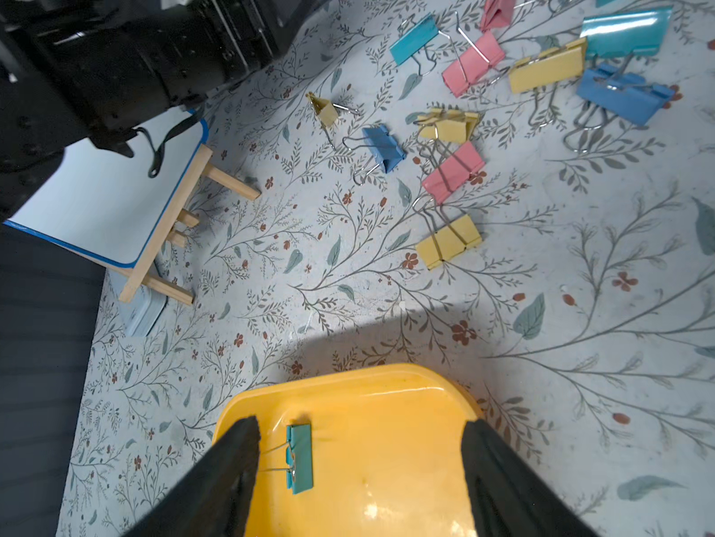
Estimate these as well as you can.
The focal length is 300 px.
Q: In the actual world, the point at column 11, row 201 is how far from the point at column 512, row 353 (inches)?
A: 13.2 inches
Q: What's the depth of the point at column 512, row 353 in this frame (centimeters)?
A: 22.2 centimeters
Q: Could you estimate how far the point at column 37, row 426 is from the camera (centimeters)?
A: 56.0 centimeters
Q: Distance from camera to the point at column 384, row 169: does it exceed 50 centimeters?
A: no
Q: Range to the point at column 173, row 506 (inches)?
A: 2.5 inches
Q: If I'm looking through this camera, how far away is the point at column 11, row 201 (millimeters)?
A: 179 millimeters
